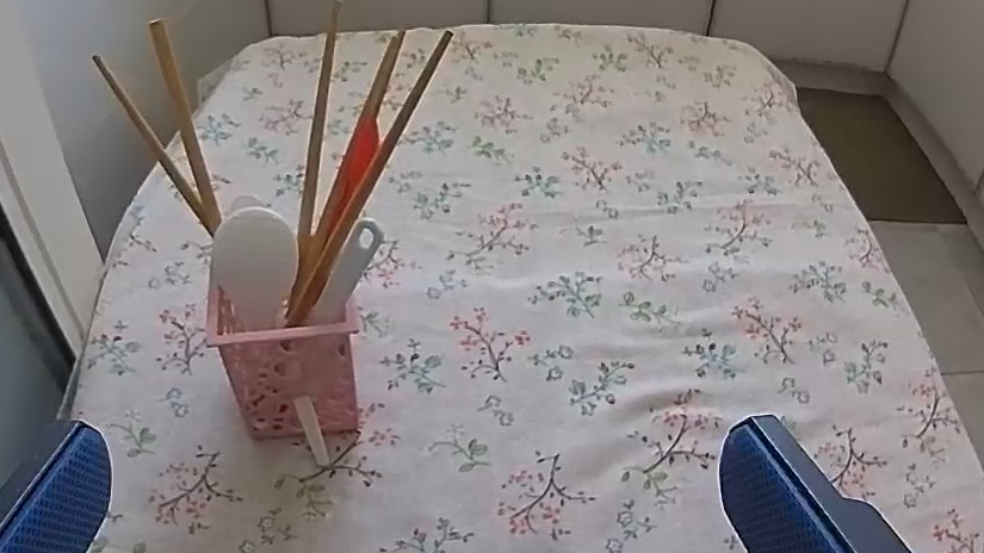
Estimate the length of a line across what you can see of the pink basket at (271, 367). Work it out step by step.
Actual size ~ 7.0 cm
Edges: (223, 364), (353, 364)
Apparent size = 353 - 223 = 130 px
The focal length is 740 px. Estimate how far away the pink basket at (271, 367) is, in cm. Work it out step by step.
Distance = focal length * actual size / apparent size = 740 * 7.0 / 130 = 39.8 cm
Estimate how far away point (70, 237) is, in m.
0.465
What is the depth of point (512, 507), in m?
0.391
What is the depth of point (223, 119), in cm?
67.8
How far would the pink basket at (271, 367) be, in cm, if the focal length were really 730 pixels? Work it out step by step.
Distance = focal length * actual size / apparent size = 730 * 7.0 / 130 = 39.3 cm
